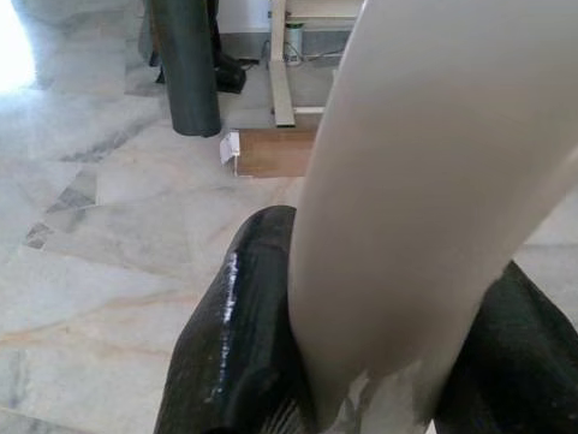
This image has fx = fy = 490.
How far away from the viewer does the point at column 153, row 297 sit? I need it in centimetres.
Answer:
The camera is 95.5 cm from the point at column 153, row 297.
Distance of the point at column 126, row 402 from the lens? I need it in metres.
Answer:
It's 0.809 m away.
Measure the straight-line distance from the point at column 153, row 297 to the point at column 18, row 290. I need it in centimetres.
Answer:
Approximately 26.6 cm.
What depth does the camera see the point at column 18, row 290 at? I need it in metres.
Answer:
I'd estimate 0.961 m.
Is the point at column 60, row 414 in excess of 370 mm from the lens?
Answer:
Yes
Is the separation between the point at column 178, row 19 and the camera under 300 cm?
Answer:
Yes
